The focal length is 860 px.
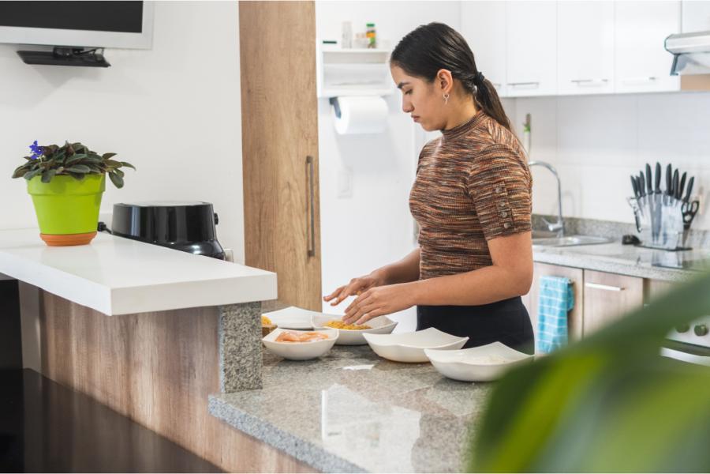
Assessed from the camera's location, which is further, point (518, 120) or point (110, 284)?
point (518, 120)

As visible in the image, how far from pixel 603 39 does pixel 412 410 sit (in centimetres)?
279

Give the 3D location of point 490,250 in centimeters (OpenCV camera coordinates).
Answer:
(31, 3, 196)

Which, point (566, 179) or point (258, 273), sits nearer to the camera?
point (258, 273)

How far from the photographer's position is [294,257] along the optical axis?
4.10 meters

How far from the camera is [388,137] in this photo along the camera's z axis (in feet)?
15.0

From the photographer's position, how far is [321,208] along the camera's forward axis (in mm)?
4379

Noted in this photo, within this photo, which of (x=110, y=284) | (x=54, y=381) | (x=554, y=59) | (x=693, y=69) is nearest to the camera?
(x=110, y=284)

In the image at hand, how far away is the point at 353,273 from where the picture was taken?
452 centimetres

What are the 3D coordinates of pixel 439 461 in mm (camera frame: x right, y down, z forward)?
(120, 317, 1211)

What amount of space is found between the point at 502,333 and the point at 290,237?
6.72 ft

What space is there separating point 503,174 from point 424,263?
38 centimetres

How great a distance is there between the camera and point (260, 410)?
4.89 ft

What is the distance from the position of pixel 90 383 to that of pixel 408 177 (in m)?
2.74

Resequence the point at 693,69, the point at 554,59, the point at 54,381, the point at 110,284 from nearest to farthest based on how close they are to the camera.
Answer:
the point at 110,284 < the point at 54,381 < the point at 693,69 < the point at 554,59

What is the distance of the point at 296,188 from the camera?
160 inches

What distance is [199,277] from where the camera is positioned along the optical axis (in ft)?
4.98

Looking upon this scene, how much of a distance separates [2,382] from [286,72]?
7.05ft

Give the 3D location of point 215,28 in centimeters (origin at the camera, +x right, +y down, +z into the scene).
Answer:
(-47, -71, 292)

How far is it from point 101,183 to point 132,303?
794 millimetres

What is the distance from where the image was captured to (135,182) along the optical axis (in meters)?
2.75

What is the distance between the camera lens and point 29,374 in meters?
2.42

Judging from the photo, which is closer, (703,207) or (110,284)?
(110,284)
